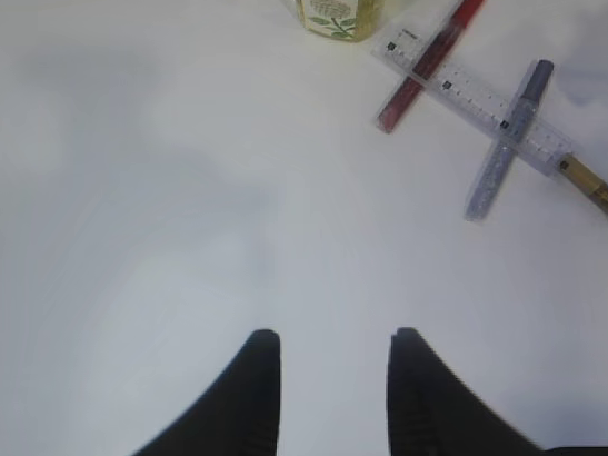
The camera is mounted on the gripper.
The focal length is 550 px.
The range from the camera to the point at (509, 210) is 394 millimetres.
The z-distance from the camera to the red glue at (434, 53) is 402 millimetres.
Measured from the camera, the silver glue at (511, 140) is 391 millimetres away.
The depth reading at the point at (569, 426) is 374 millimetres.
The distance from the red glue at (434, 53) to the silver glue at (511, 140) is 86 millimetres.
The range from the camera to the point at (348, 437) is 382 millimetres.
